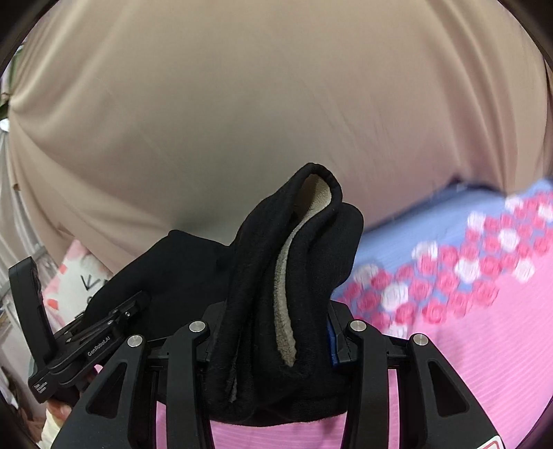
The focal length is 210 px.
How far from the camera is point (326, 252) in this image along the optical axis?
104mm

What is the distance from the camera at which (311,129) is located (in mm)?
200

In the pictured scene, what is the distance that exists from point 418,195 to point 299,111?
0.212 m

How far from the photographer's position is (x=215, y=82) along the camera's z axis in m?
0.167

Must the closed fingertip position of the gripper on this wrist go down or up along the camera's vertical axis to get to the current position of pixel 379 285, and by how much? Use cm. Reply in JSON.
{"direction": "down", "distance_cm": 3.2}

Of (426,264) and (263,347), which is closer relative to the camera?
(263,347)

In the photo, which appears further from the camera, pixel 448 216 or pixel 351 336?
pixel 448 216

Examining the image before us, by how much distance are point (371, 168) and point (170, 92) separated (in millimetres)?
244

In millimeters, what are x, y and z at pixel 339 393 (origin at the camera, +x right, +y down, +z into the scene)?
(23, 62, 61)

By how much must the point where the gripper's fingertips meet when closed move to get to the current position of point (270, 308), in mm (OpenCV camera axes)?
(-4, -4, -44)

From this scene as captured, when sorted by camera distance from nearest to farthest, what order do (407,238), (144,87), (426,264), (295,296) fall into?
(295,296)
(144,87)
(426,264)
(407,238)

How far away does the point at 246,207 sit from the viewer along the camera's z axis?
0.851 ft

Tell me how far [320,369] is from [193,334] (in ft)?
0.166

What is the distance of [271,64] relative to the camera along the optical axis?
6.15 inches

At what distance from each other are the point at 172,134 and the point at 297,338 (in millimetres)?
233

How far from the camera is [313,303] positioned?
0.086m

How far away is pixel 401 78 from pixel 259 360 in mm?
279

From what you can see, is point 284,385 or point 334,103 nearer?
point 284,385

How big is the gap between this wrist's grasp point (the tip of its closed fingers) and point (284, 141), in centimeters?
15.2

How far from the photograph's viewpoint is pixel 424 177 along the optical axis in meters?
0.242

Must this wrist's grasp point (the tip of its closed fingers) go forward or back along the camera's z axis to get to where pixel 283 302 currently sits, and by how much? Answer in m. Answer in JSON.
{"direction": "back", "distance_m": 0.047}

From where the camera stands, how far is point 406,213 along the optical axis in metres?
0.298

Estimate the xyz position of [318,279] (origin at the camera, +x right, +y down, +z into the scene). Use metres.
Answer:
(0.018, 0.022, 0.094)

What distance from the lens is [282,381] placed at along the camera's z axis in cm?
6.0

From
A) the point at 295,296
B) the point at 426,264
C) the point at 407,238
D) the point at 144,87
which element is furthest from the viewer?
the point at 407,238

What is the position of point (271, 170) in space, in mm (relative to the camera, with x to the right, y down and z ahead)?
(-7, -66, 228)
